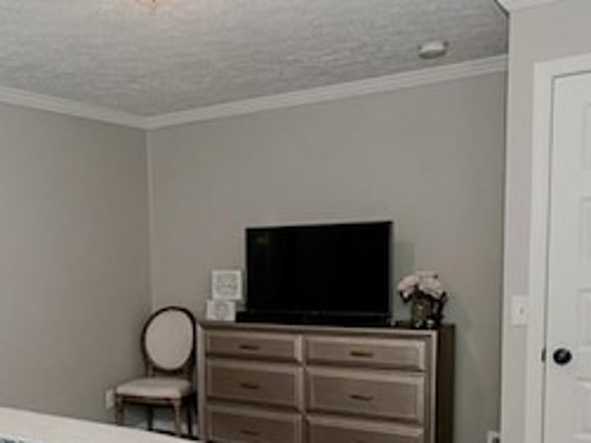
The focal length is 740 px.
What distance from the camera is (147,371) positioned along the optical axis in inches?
213

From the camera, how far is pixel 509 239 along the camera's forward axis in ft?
11.2

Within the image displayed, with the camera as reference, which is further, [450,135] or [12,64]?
[450,135]

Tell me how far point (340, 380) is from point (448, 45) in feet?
6.15

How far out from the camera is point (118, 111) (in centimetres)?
526

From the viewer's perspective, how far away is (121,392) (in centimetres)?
488

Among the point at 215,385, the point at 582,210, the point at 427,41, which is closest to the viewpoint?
the point at 582,210

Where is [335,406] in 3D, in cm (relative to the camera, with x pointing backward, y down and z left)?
(-443, 110, -23)

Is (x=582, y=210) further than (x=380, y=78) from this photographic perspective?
No

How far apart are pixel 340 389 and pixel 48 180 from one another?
225 centimetres

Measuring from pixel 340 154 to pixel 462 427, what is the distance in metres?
1.85

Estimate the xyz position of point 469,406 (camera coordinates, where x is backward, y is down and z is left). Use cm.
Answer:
(-464, 112, -101)

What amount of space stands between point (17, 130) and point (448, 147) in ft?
8.46

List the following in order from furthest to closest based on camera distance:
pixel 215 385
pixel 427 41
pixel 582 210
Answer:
pixel 215 385, pixel 427 41, pixel 582 210

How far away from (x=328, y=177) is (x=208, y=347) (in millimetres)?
1340

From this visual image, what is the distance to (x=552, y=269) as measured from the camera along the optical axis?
3.33 meters

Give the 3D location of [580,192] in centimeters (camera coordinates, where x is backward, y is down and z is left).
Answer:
(-330, -9, -109)

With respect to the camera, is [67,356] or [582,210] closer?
[582,210]

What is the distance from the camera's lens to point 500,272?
460 centimetres

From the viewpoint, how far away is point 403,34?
153 inches

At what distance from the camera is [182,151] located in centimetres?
551

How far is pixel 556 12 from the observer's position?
11.0ft

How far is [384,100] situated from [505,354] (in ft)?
6.52
